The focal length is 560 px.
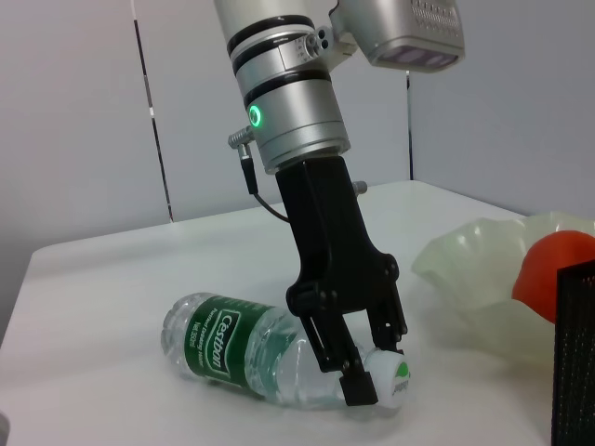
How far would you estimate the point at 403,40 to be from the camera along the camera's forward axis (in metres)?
0.273

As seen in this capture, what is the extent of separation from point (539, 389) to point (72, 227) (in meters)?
0.665

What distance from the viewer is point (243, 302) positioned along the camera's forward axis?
403mm

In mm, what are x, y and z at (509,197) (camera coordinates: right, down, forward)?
(265, -35, 730)

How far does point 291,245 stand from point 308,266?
37.9 centimetres

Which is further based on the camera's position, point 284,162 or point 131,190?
point 131,190

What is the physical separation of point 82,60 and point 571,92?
60.6 cm

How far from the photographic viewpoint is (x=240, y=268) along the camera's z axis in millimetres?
636

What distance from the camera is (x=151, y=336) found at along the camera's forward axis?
0.494 meters

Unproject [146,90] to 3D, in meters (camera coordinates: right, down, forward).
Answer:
(-0.221, -0.188, 0.797)

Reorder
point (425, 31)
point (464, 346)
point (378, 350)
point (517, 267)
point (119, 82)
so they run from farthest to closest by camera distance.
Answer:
point (119, 82) > point (517, 267) > point (464, 346) > point (378, 350) > point (425, 31)

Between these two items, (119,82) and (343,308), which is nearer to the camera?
(343,308)

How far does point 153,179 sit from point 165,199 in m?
0.035

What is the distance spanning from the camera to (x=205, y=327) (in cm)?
37.9

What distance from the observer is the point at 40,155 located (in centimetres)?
77.4

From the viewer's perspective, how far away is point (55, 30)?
2.417 feet

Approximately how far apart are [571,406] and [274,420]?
6.91 inches

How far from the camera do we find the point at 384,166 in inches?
36.58

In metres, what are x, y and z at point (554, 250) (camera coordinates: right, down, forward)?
(0.182, 0.019, 0.413)

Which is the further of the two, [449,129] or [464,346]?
[449,129]

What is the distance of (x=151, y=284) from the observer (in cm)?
61.1

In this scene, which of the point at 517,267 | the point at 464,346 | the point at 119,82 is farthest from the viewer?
the point at 119,82
